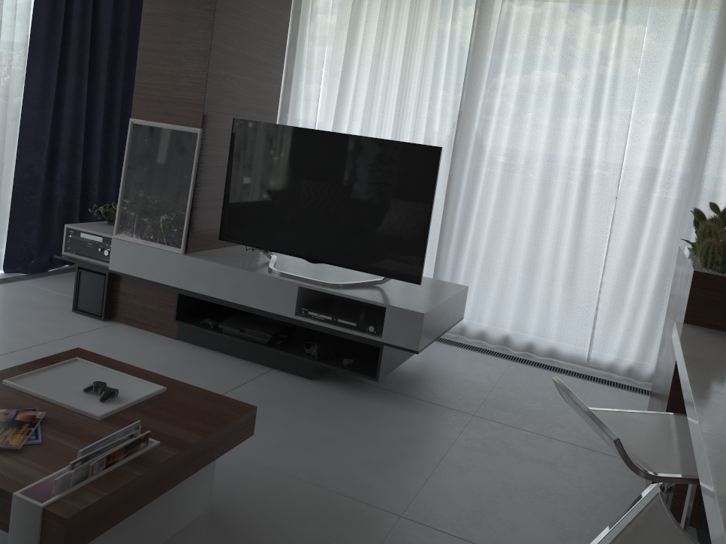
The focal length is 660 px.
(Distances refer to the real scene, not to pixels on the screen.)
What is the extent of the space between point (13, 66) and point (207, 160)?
1.77 metres

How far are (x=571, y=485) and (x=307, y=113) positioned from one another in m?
3.27

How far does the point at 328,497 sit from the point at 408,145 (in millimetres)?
1707

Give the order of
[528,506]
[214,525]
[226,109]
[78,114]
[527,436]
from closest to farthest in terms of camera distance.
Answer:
1. [214,525]
2. [528,506]
3. [527,436]
4. [226,109]
5. [78,114]

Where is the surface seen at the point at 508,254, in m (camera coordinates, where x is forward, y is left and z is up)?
(4.49, -0.98, 0.12)

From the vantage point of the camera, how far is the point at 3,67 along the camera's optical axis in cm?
425

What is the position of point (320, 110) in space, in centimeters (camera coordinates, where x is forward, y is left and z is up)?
(493, 32, 122)

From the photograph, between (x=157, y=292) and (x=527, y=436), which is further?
(x=157, y=292)

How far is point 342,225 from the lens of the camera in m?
3.49

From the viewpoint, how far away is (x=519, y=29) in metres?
4.28

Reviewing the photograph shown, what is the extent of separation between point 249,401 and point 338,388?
1.67 feet

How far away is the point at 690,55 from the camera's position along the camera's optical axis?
394cm

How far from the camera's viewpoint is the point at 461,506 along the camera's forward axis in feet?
8.26

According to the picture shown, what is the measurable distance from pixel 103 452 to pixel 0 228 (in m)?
3.44

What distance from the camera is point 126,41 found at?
16.7 feet

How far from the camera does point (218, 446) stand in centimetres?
209

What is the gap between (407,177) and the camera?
3321 mm

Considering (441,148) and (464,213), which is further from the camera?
(464,213)

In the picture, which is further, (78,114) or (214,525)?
(78,114)

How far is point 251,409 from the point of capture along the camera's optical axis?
224 centimetres

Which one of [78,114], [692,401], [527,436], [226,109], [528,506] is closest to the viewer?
[692,401]

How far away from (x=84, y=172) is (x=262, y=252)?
6.91ft

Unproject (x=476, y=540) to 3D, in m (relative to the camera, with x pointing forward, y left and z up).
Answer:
(2.32, -0.38, -0.90)
